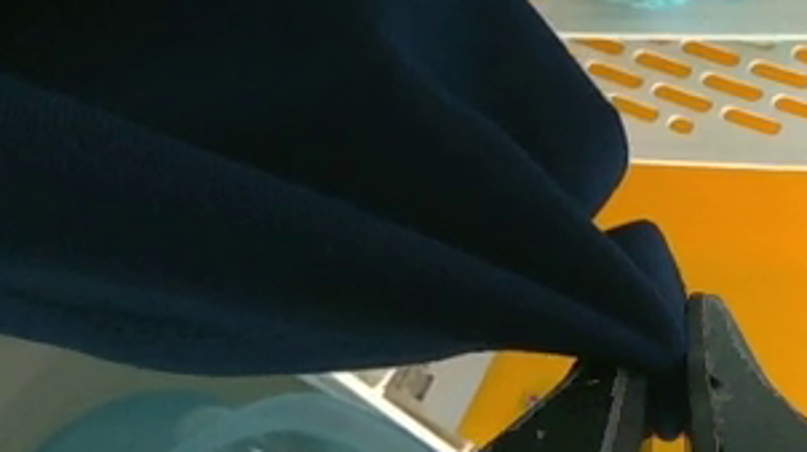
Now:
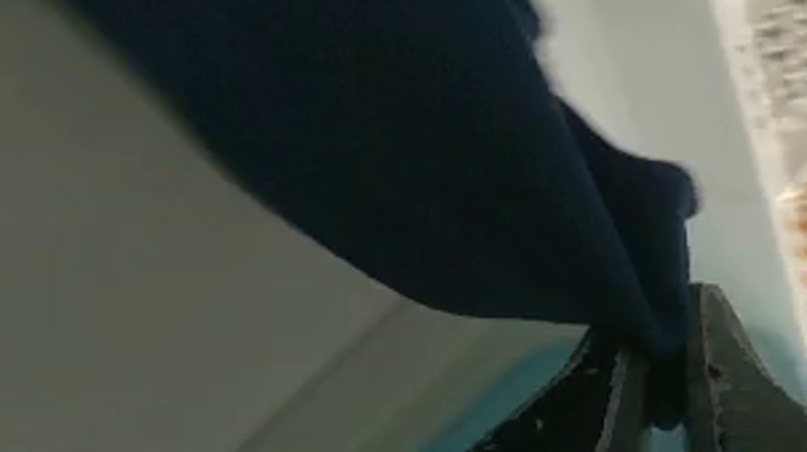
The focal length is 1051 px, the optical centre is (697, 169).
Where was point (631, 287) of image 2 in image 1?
on the gripper
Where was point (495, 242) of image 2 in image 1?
moved
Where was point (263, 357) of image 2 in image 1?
out of view
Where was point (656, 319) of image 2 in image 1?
on the gripper
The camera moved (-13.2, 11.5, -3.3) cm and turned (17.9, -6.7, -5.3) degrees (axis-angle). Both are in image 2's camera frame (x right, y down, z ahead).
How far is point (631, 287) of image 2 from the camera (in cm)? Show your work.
Same point in image 1: it moves with the camera, so can't triangulate
Depth ≈ 13.6 cm
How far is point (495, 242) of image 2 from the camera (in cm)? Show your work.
Same point in image 1: it moved, so can't triangulate
Depth ≈ 14.8 cm
